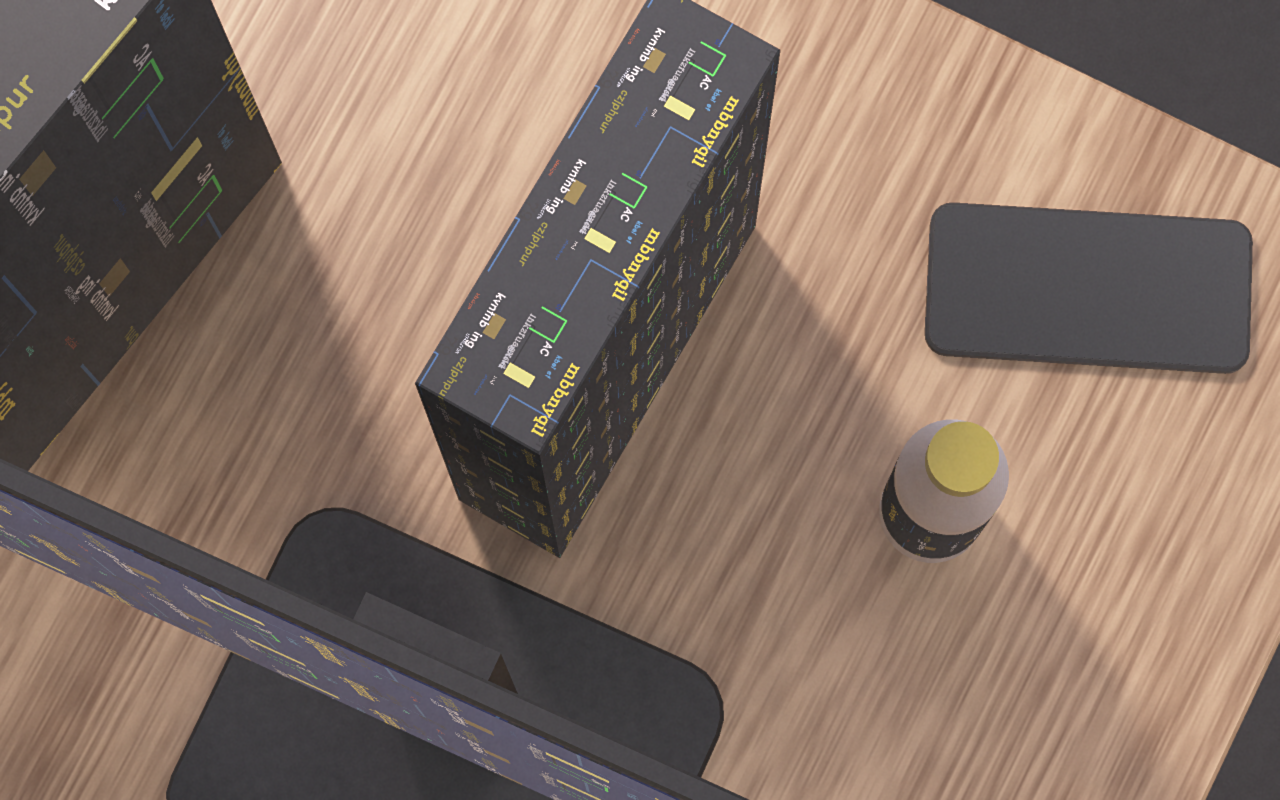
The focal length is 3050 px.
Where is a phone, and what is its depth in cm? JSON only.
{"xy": [1089, 288], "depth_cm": 143.0}
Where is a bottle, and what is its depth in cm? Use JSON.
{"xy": [943, 490], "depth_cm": 128.1}
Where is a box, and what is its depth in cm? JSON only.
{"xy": [604, 272], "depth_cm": 115.6}
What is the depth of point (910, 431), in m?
1.43
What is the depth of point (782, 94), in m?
1.46
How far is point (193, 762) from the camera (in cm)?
138.6
